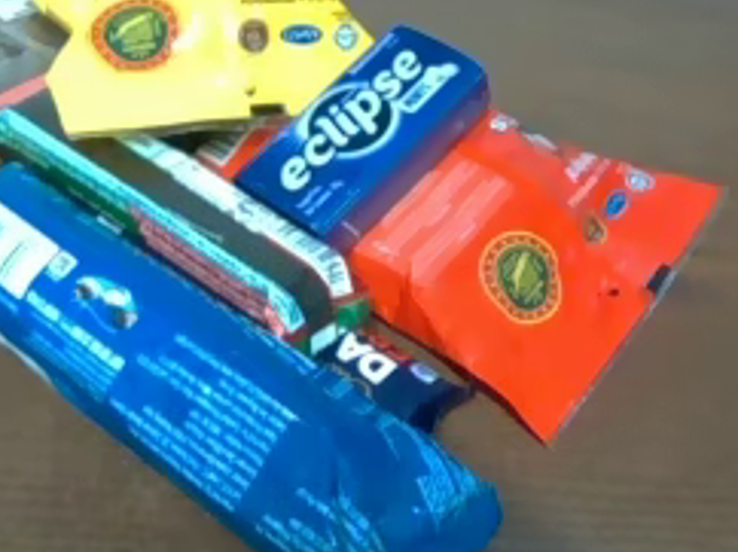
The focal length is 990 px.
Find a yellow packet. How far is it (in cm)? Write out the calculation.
Location: (202, 16)
Edges: (64, 47), (341, 5)
Span in pixels = sqrt((341 - 64)^2 + (47 - 5)^2) = 280 px
Real span ≈ 9.1 cm
Distance from the camera = focal length * real span / span in pixels = 990 * 9.1 / 280 = 32.2 cm
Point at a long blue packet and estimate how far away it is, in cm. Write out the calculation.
Location: (312, 471)
Edges: (153, 462), (259, 332)
Span in pixels = sqrt((259 - 153)^2 + (462 - 332)^2) = 168 px
Real span ≈ 4.1 cm
Distance from the camera = focal length * real span / span in pixels = 990 * 4.1 / 168 = 24.2 cm
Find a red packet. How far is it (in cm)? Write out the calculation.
Location: (516, 263)
Edges: (437, 168), (639, 320)
Span in pixels = sqrt((639 - 437)^2 + (320 - 168)^2) = 253 px
Real span ≈ 7.7 cm
Distance from the camera = focal length * real span / span in pixels = 990 * 7.7 / 253 = 30.1 cm
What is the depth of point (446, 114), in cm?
30.2
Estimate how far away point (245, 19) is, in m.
0.318
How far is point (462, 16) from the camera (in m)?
0.455
